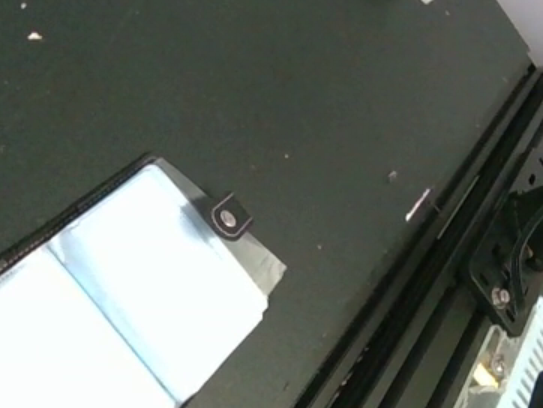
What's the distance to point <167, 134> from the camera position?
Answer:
Approximately 31.9 centimetres.
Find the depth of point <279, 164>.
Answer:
36.2 centimetres from the camera.
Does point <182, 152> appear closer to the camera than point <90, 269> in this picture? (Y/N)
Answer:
N
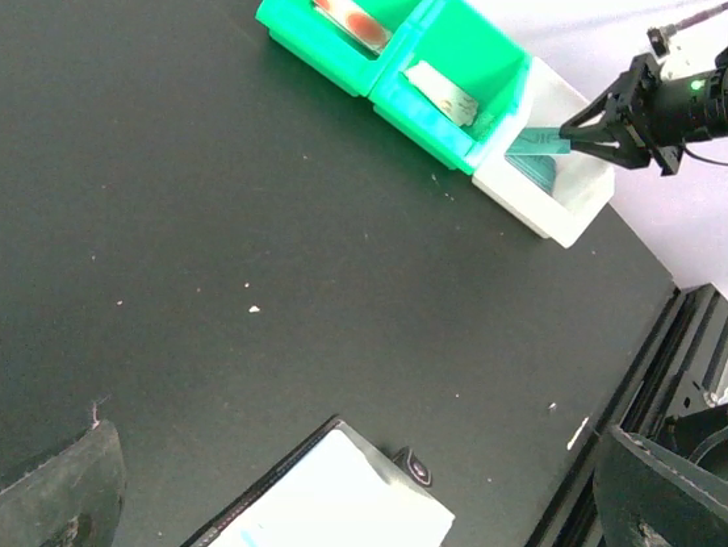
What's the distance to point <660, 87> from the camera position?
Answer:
Approximately 44.6 centimetres.
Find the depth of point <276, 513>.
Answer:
26.4 centimetres from the camera.
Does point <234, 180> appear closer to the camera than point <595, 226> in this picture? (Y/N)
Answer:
Y
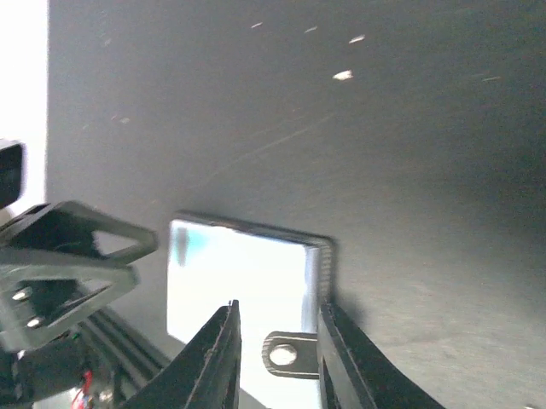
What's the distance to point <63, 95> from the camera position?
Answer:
Approximately 50.8 centimetres.
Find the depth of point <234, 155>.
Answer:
23.0 centimetres from the camera.
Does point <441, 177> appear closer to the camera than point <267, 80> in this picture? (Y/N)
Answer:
Y
